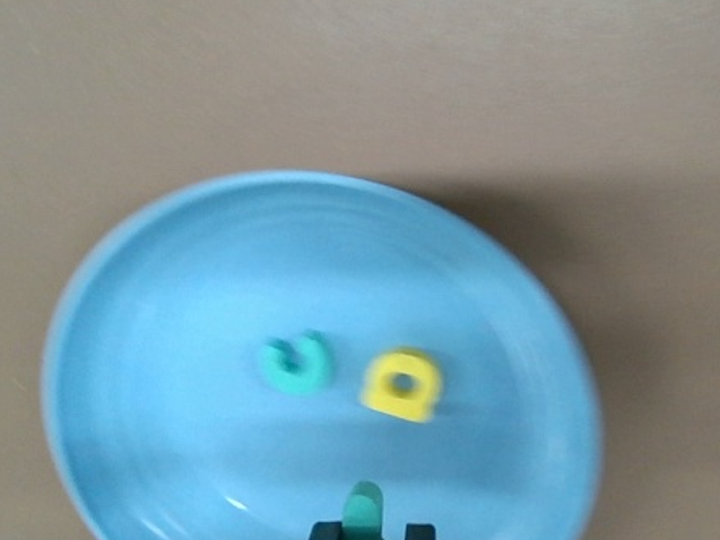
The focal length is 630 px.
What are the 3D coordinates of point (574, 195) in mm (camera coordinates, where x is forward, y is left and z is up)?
(208, -72, 25)

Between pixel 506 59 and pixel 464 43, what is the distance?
0.56 inches

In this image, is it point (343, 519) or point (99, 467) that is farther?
point (99, 467)

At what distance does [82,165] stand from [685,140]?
0.206 meters

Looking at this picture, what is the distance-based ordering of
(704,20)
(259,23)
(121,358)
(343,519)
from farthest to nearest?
(121,358) → (259,23) → (704,20) → (343,519)

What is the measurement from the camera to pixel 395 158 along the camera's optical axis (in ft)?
0.706

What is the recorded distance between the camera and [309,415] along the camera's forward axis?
0.794 ft

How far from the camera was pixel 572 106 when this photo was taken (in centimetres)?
20.1

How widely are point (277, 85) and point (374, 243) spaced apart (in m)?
0.061

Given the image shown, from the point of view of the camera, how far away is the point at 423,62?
20.5cm

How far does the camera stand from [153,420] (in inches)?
9.91

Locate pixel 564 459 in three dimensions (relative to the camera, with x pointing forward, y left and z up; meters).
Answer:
(0.214, -0.073, -0.067)

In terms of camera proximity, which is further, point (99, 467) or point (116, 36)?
point (99, 467)

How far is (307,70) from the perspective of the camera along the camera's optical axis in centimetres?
21.3

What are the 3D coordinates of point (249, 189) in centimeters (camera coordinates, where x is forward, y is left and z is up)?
(20.5, 3.4, 2.5)

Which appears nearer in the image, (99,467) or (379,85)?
(379,85)

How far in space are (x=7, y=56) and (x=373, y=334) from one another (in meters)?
0.156

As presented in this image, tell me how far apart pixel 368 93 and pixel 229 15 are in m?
0.050

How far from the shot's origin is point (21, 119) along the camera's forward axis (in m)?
0.234

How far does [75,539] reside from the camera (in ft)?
0.937

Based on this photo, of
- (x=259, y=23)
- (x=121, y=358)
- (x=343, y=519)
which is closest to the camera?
(x=343, y=519)

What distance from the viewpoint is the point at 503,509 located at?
23.4 centimetres

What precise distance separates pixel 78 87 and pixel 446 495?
199mm
